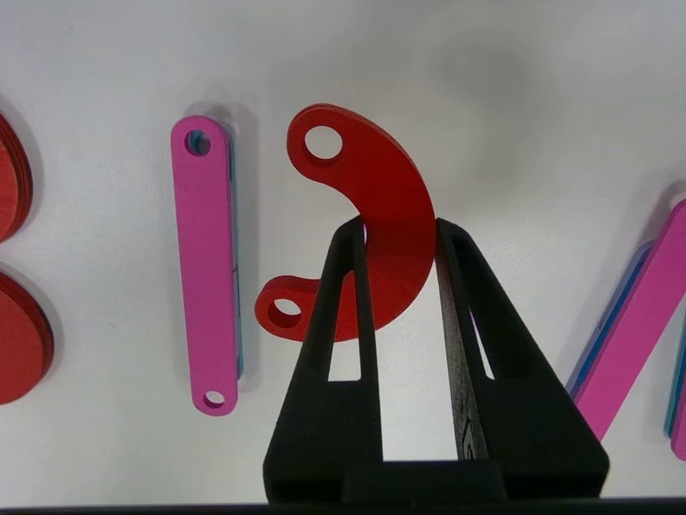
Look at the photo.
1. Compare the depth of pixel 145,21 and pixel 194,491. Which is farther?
pixel 194,491
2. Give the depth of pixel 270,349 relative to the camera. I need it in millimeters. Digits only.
212
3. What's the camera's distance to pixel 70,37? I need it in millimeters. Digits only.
168
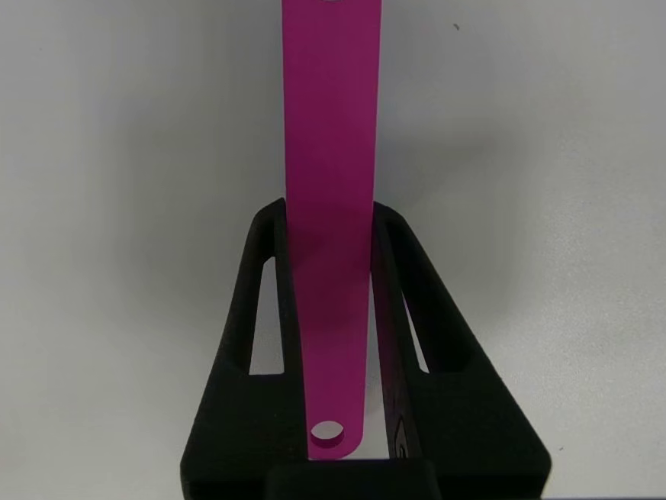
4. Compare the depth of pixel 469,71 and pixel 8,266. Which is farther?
pixel 8,266
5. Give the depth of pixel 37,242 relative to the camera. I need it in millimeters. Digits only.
139
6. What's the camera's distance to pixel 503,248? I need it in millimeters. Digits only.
134
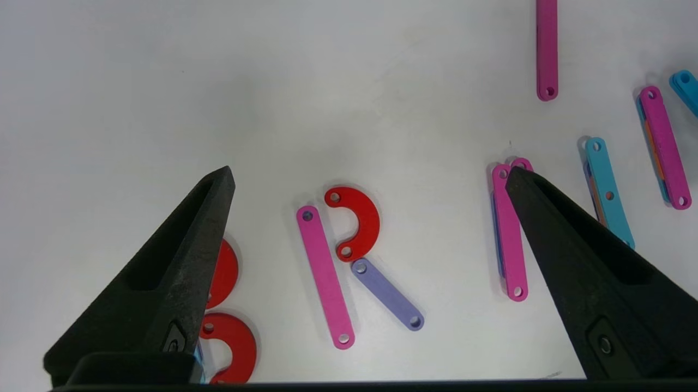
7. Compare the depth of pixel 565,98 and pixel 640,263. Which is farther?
pixel 565,98
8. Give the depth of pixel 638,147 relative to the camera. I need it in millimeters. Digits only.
359
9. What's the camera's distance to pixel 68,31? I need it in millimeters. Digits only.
312
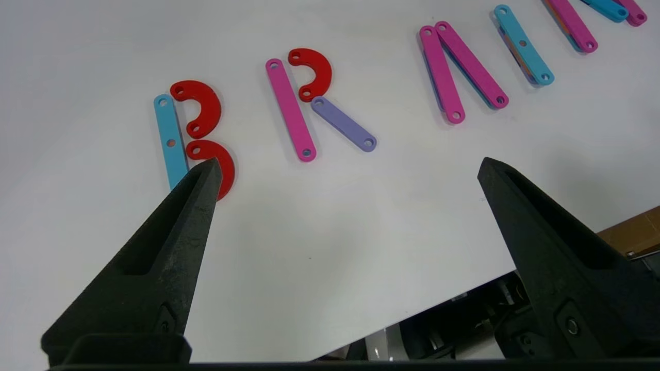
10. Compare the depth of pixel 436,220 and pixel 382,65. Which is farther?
pixel 382,65
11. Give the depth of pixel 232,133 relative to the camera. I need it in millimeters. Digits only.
364
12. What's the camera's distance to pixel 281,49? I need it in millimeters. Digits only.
397
